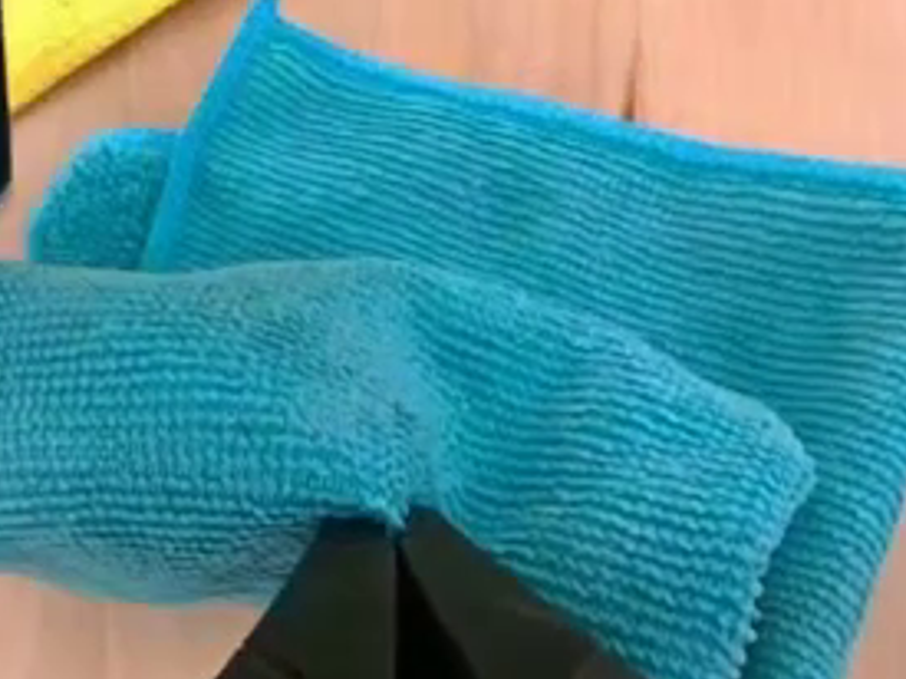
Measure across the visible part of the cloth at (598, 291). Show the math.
True span ≈ 12.3 cm
Edge pixels: (233, 46), (903, 496)
Apparent span = √((903 − 233)² + (496 − 46)²) = 807 px
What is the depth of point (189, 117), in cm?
19.7
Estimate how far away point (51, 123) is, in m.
0.206
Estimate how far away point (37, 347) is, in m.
0.118
